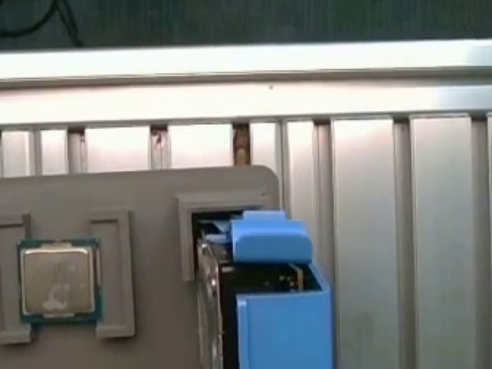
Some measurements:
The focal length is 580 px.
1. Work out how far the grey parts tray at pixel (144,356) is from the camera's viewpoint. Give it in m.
Depth: 0.273 m.
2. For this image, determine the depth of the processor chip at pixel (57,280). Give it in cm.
Estimated at 25.9 cm.
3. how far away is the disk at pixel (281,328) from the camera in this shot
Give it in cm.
The depth is 12.6 cm.
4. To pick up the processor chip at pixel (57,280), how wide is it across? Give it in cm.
About 3.5 cm, judging by the image.
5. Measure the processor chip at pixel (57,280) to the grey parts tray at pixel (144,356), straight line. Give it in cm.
I get 5.5 cm.
